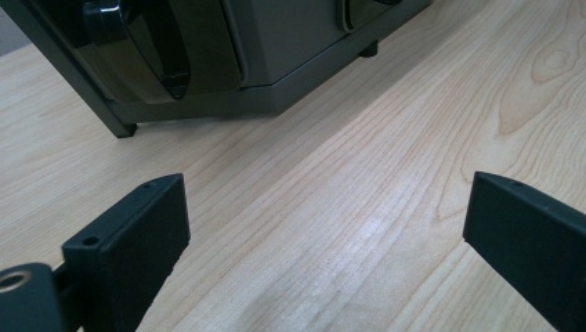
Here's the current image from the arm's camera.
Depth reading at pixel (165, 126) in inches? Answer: roughly 7.0 inches
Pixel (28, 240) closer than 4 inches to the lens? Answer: no
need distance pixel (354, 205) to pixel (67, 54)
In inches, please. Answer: roughly 5.6 inches
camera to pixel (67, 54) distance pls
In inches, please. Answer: roughly 5.2 inches
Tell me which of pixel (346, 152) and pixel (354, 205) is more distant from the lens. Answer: pixel (346, 152)
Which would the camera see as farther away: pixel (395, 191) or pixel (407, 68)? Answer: pixel (407, 68)
